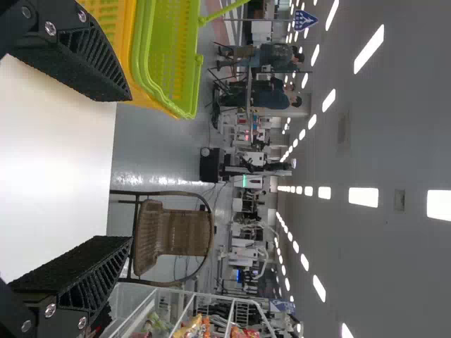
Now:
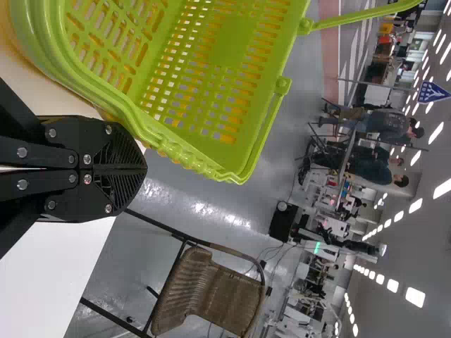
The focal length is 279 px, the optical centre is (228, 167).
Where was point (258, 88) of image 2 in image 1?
[185, 62]
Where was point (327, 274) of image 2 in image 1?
[258, 202]
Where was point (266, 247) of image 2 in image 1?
[202, 192]
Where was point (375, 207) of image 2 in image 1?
[283, 132]
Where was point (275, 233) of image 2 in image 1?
[205, 177]
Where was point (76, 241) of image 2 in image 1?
[94, 187]
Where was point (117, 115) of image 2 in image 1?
[153, 93]
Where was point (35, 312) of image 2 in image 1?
[87, 234]
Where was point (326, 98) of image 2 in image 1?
[218, 41]
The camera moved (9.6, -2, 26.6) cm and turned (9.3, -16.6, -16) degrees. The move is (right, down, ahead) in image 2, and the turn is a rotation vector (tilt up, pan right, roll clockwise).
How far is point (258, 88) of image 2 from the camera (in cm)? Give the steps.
In image 1: (185, 62)
Lens distortion: small
Corrected for the turn = (185, 62) rotated by (-9.3, 16.6, 16) degrees = (289, 114)
Shift in x = 289 − 258 = 31 px
Pixels from centre = 289 − 228 = 61 px
Depth = (focal length × move right − pixels from centre × move ahead) / shift = (279 × 9.6 − 61 × 26.6) / 31 = (2678.4 − 1622.6) / 31 = 1055.8 / 31 = 34.1 cm
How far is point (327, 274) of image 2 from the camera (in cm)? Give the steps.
In image 1: (258, 202)
Lens distortion: small
Corrected for the turn = (258, 202) rotated by (-9.3, 16.6, 16) degrees = (328, 273)
Shift in x = 328 − 327 = 1 px, too small to triangulate
Depth ≈ 781.7 cm
